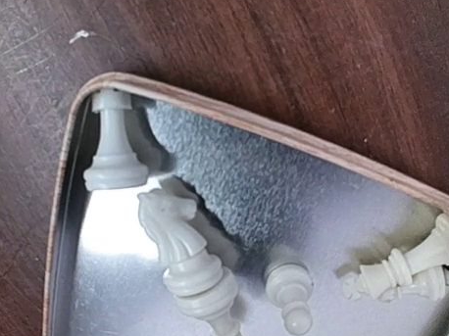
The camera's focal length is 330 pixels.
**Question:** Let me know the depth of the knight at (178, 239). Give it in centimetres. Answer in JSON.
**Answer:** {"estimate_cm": 9.1}

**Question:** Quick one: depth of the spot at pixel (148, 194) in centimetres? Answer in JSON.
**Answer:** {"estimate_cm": 9.4}

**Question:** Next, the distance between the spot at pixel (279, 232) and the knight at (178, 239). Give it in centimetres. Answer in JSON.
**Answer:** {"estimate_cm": 3.2}

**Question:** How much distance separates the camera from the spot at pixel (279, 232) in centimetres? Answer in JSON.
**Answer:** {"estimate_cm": 10.1}

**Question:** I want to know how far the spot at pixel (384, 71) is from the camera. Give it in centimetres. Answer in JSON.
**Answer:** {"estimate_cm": 8.8}

